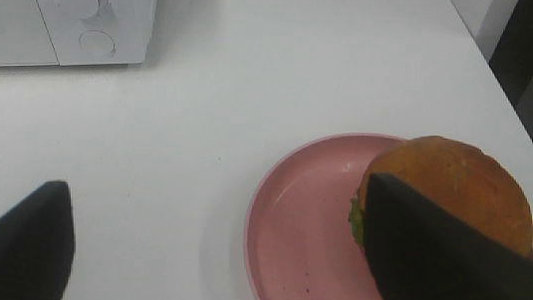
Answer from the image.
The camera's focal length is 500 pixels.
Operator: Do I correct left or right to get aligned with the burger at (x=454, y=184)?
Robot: right
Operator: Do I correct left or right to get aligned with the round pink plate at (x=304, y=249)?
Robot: right
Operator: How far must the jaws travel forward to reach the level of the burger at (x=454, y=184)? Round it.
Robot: ~15 cm
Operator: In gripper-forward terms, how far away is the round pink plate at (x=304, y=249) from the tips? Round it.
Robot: ~21 cm
